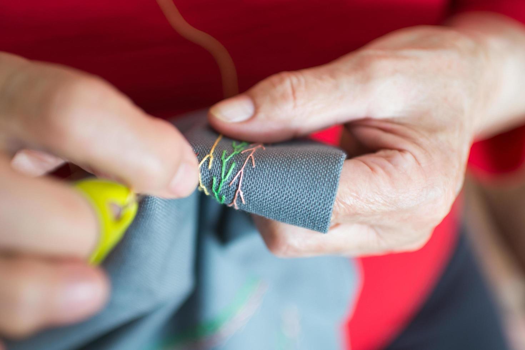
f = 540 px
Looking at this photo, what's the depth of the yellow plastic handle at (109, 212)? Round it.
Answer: 20 cm
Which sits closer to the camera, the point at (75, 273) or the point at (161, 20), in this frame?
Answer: the point at (75, 273)
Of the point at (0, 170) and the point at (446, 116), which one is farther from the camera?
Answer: the point at (446, 116)
